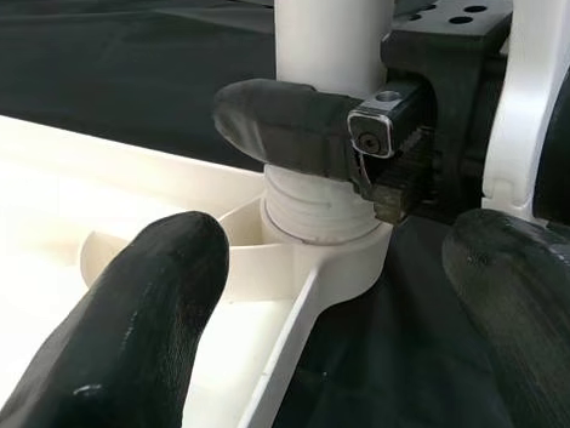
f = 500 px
Which is the more distant of the point at column 61, row 45 and the point at column 540, row 298? Answer in a sentence.

I'd go with the point at column 61, row 45.

i need the depth for the point at column 484, row 232
Round it. Answer in a sentence.

I'd estimate 4 in.

If I'm looking through this camera, how far away is the point at column 508, row 321? Round it. Answer in a sentence.

That's 3 in.

Say which is more distant from the camera: the point at column 161, row 319 or the point at column 266, row 183. Tell me briefly.

The point at column 266, row 183, by depth.

Estimate the distance between the camera and the point at column 569, row 22. Round it. Tell me briefly.

Approximately 4 in.

How far is the point at column 161, row 319 away from the point at column 508, row 321? Round it. Tell me briefly.

Roughly 2 in in a straight line.

